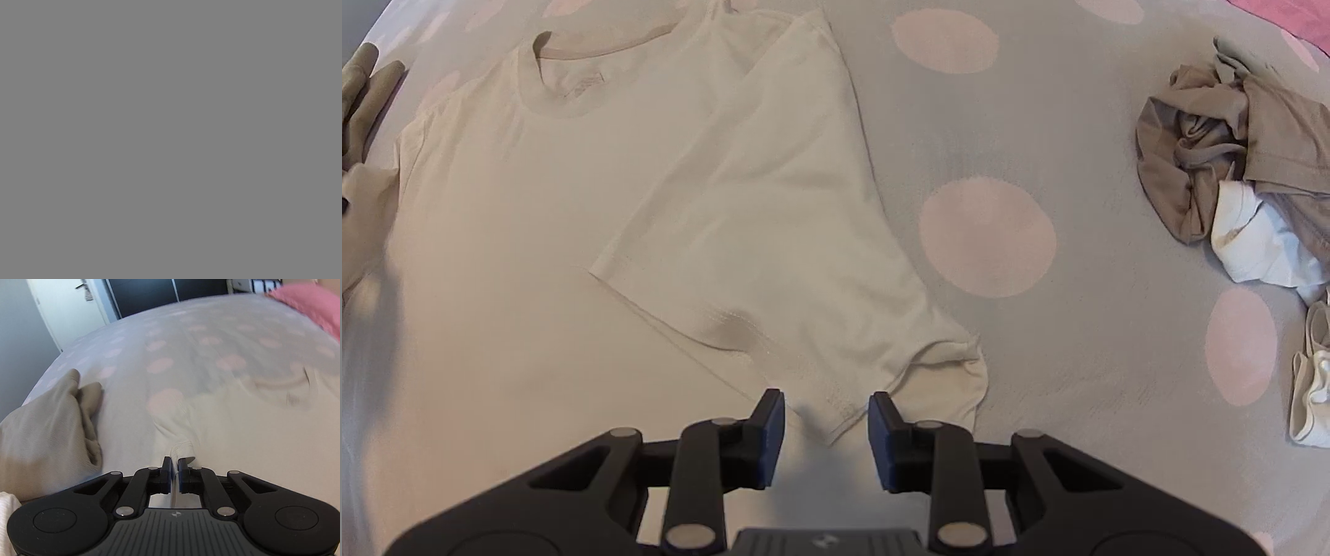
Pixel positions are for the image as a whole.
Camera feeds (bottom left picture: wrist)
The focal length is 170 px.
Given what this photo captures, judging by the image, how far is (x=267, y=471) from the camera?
181 mm

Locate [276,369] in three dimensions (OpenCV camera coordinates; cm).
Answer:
(23.3, -10.4, 30.9)

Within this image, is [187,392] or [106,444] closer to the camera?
[106,444]

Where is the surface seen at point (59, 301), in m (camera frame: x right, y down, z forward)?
(-1.376, -1.432, 1.395)

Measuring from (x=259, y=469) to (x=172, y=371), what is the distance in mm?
282

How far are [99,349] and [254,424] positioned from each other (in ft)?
2.290

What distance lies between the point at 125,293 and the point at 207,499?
226.2 centimetres

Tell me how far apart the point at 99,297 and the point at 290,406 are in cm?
214.3

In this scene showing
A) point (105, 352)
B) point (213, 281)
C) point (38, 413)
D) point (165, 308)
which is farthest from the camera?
point (213, 281)

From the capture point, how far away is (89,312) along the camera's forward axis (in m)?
1.619

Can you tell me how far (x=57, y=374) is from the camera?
637 millimetres

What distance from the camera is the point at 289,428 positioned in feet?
0.688

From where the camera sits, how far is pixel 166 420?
0.925 ft

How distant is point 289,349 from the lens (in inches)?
14.14

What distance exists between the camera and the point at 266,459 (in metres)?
0.192

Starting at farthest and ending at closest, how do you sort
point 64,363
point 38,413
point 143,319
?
point 143,319
point 64,363
point 38,413

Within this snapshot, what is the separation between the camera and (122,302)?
5.575 feet

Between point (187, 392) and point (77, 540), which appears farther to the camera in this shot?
point (187, 392)

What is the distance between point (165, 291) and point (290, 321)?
1.731 m

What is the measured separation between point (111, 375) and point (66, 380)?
0.495ft

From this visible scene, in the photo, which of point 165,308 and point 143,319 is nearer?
point 143,319

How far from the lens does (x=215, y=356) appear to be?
1.287ft

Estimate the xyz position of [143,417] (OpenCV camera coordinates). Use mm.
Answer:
(-48, -1, 302)
